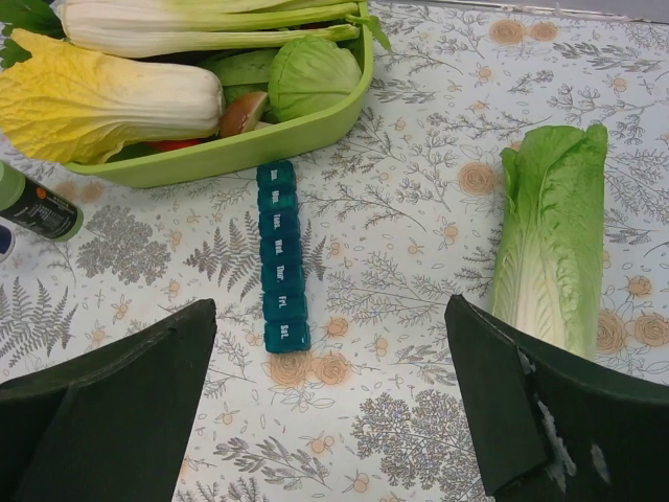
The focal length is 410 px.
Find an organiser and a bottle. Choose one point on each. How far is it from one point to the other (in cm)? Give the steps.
Organiser: at (282, 276), depth ≈ 39.5 cm
Bottle: at (28, 204), depth ≈ 42.0 cm
Difference in the image plane ≈ 27.6 cm
Depth difference = 42.0 - 39.5 = 2.5 cm
Total distance = sqrt(difference in the image plane^2 + depth difference^2) = sqrt(27.6^2 + 2.5^2) = 27.7 cm
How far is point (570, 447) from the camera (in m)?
0.07
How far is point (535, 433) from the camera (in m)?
0.08
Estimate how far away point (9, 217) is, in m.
0.42
